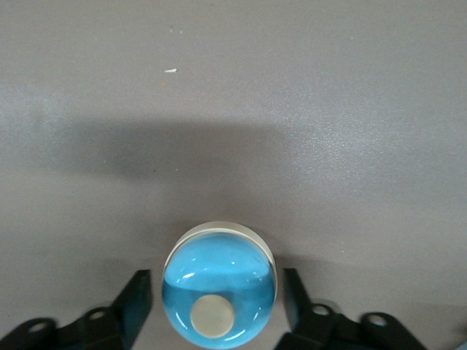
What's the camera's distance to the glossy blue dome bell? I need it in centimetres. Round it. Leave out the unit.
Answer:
13
